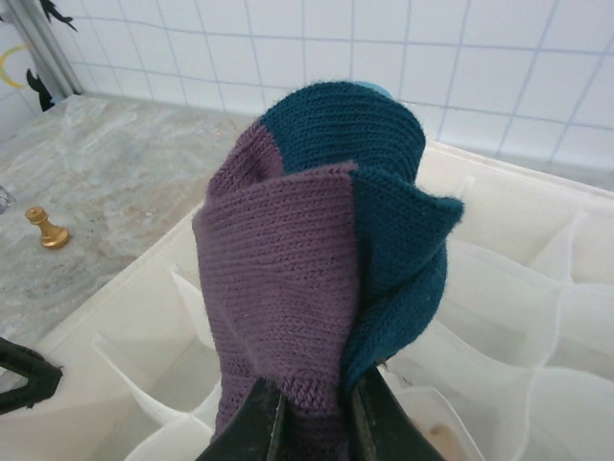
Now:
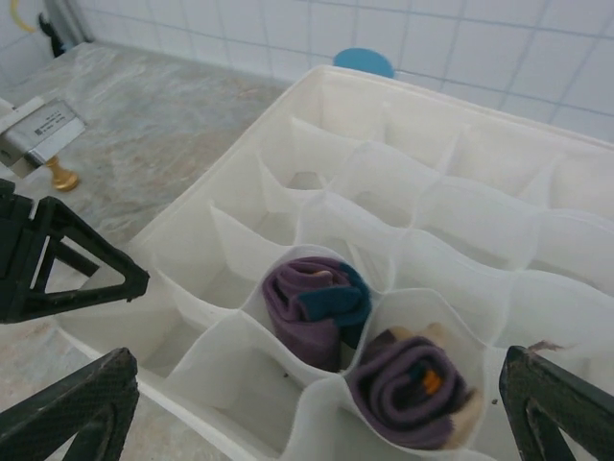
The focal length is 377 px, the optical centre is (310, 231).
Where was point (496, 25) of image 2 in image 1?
[497, 49]
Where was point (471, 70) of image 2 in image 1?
[474, 95]
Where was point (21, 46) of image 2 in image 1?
[9, 102]
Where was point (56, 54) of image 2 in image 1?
[44, 108]
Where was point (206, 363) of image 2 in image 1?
hidden
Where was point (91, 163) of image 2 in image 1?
[83, 217]
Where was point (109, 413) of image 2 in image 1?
on the gripper
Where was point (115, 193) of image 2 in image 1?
[110, 247]
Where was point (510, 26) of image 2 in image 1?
[512, 49]
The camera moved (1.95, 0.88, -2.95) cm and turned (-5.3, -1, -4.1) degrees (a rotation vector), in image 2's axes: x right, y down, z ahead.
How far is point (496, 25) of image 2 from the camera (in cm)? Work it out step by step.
In image 1: (497, 49)
Lens distortion: small
Corrected for the turn = (497, 49) rotated by (5.3, 1, 4.1) degrees = (530, 17)
Disparity in x = 530 - 496 = 34 px
Pixels from centre = 530 - 310 = 220 px
Depth = (focal length × move right - pixels from centre × move ahead) / disparity = (377 × 1.95 - 220 × (-2.95)) / 34 = (735.15 - (-649)) / 34 = 1384.15 / 34 = 40.7 cm
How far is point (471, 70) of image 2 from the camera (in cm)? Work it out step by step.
In image 1: (474, 95)
Lens distortion: small
Corrected for the turn = (474, 95) rotated by (5.3, 1, 4.1) degrees = (499, 66)
Disparity in x = 499 - 471 = 28 px
Pixels from centre = 499 - 310 = 189 px
Depth = (focal length × move right - pixels from centre × move ahead) / disparity = (377 × 1.95 - 189 × (-2.95)) / 28 = (735.15 - (-557.55)) / 28 = 1292.7 / 28 = 46.2 cm
